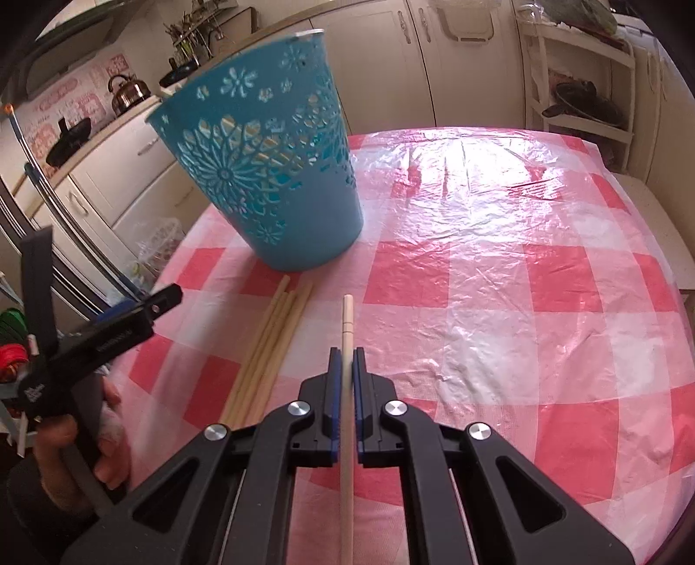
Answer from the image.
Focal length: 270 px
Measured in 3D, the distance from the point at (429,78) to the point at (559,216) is 910mm.
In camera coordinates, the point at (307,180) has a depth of 150mm.
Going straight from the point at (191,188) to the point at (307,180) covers 1314mm.
